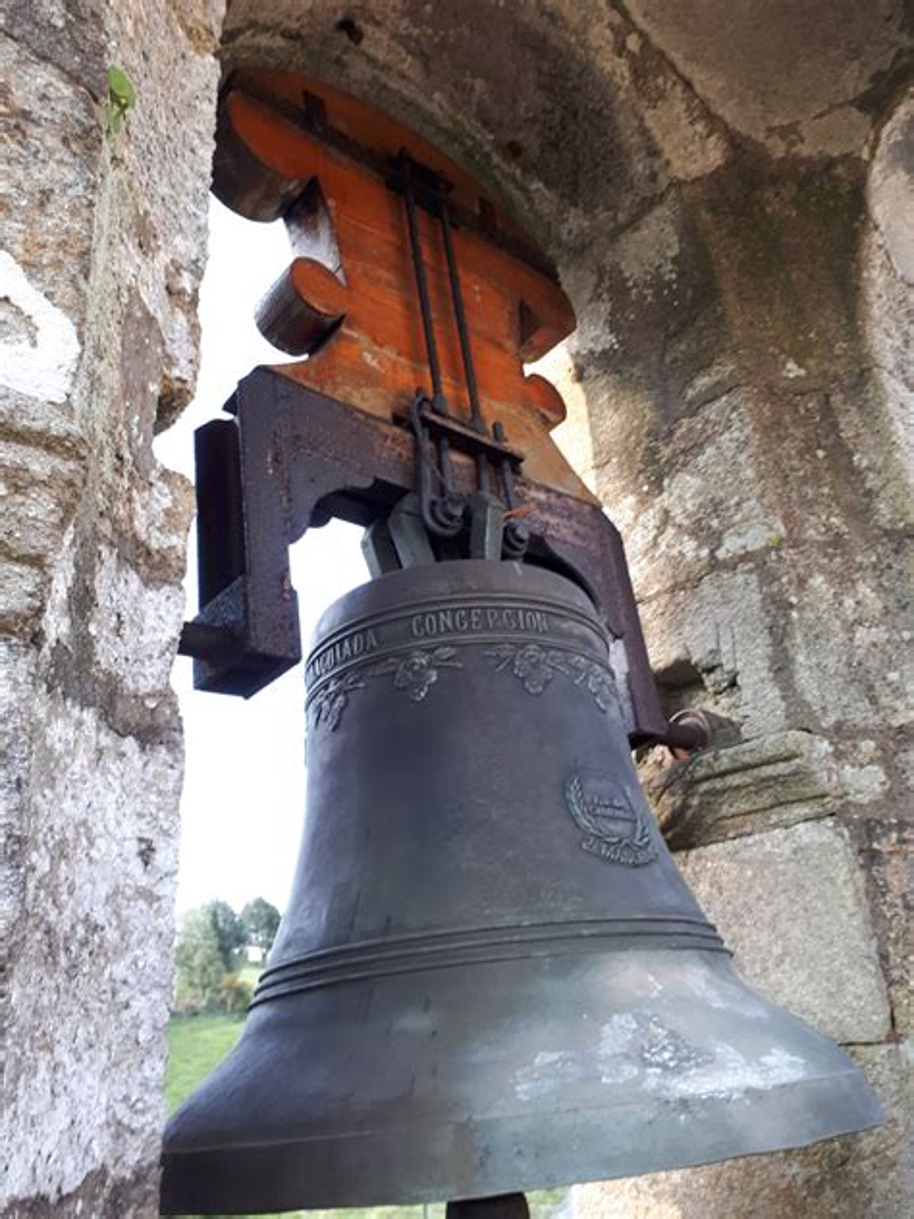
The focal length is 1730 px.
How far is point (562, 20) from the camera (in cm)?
263.8
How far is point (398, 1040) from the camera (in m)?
1.60
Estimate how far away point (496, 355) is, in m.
2.55
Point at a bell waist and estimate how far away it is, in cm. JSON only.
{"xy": [479, 951], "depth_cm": 166.4}
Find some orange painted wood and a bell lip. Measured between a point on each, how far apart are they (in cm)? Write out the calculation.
Orange painted wood: pixel (382, 278), depth ≈ 241.5 cm
Bell lip: pixel (513, 1148), depth ≈ 148.0 cm
Gap in the image plane ≈ 93.6 cm
Depth gap = 241.5 - 148.0 = 93.5 cm
Straight-line distance = √(gap in the image plane² + depth gap²) = √(93.6² + 93.5²) = 132.3 cm
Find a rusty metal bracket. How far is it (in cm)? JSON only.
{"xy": [357, 485], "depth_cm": 210.4}
